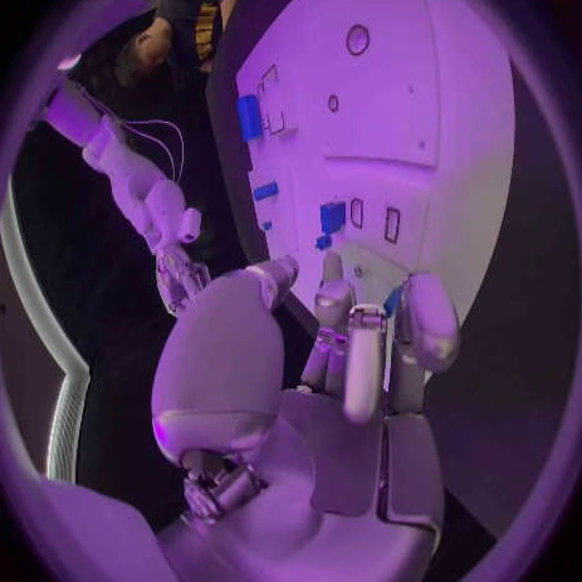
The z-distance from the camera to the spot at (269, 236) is 0.361m.
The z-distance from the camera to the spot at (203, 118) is 0.470m.
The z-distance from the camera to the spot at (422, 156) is 0.079m.
